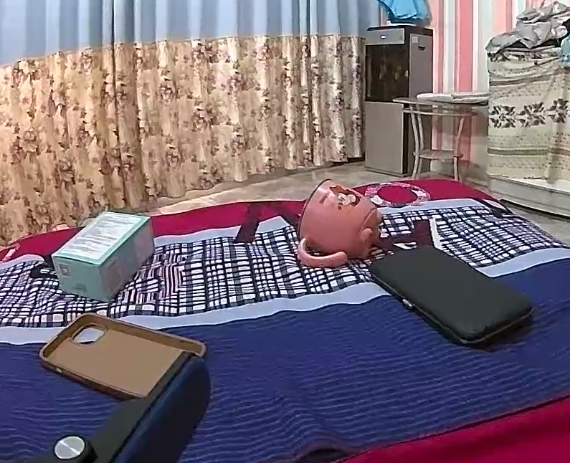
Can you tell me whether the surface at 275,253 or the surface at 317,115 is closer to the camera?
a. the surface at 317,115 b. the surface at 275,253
b

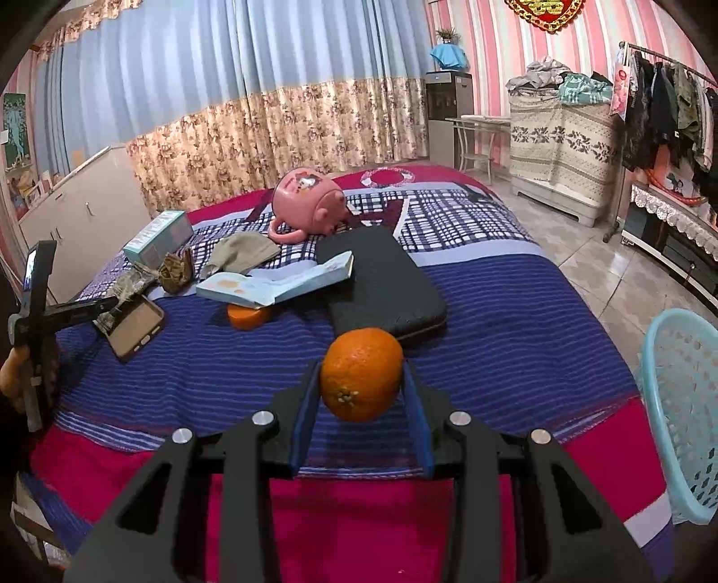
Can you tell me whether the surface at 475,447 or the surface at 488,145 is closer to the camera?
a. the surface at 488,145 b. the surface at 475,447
b

